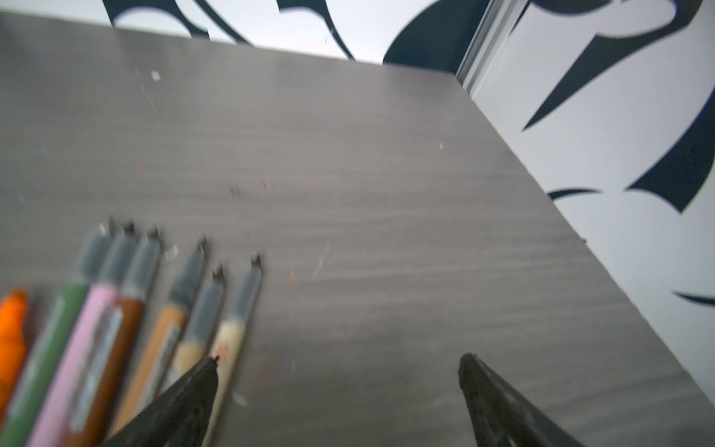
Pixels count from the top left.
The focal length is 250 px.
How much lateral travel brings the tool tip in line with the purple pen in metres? left 0.112
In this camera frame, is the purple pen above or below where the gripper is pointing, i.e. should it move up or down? down
